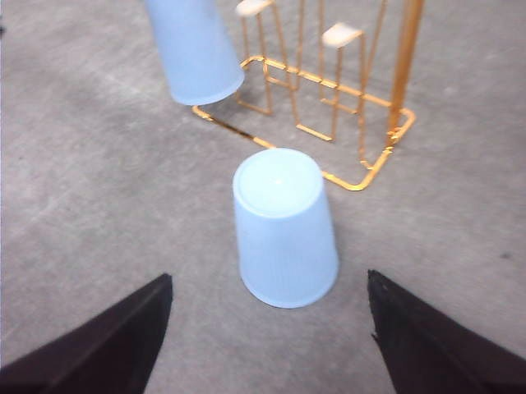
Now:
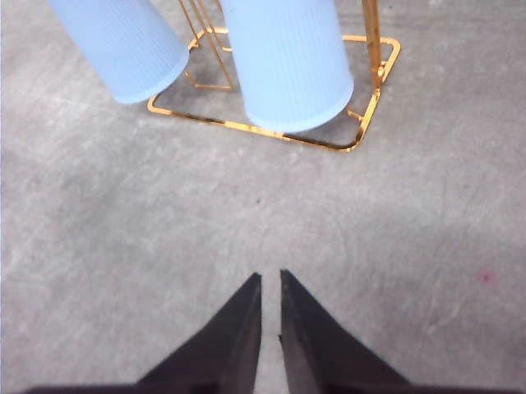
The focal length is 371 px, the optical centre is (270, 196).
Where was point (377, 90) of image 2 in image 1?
[388, 149]
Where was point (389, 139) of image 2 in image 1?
[389, 190]
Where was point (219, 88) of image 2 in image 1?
[259, 109]
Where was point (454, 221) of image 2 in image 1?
[425, 266]
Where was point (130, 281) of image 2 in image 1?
[153, 249]
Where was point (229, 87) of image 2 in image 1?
[268, 111]
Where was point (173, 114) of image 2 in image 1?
[214, 120]
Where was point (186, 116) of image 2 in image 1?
[225, 126]
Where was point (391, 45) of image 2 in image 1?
[407, 116]
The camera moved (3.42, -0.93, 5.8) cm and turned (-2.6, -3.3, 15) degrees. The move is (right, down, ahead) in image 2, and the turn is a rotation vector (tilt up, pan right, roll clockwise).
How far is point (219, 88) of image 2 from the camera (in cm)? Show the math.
Match in image 1: (259, 109)
Lens distortion: small
With the camera's turn undone = (259, 109) rotated by (2.6, 3.3, -15) degrees = (256, 95)
Parallax in x = 256 - 219 = 37 px
Pixels from centre = 256 - 270 = -14 px
Depth = (focal length · move right - pixels from centre · move ahead) / parallax = (371 · 3.42 - (-14) · 5.8) / 37 = (1268.82 - (-81.2)) / 37 = 1350.02 / 37 = 36.5 cm
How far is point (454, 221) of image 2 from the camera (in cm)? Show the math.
Match in image 1: (425, 266)
Lens distortion: small
With the camera's turn undone = (425, 266) rotated by (2.6, 3.3, -15) degrees = (461, 204)
Parallax in y = 204 - 221 = -17 px
Pixels from centre = 204 - 196 = 8 px
Depth = (focal length · move down - pixels from centre · move ahead) / parallax = (371 · (-0.93) - 8 · 5.8) / (-17) = (-345.03 - 46.4) / (-17) = -391.43 / (-17) = 23.0 cm
